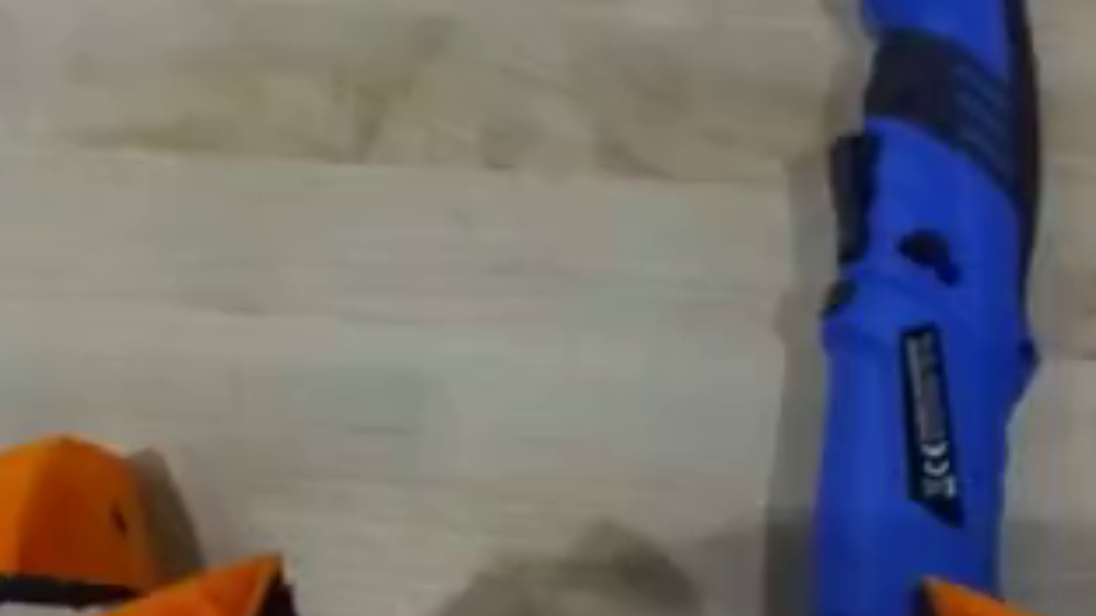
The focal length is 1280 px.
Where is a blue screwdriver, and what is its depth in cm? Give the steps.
Pixel: (933, 176)
Edge pixels: (827, 372), (1027, 382)
Size in the image = √((1027 − 827)² + (382 − 372)²) = 200 px
True size ≈ 5.1 cm
Depth = focal length × true size / size in the image = 1280 × 5.1 / 200 = 32.6 cm
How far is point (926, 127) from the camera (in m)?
0.329
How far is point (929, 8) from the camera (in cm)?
33.3
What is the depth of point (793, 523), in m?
0.354
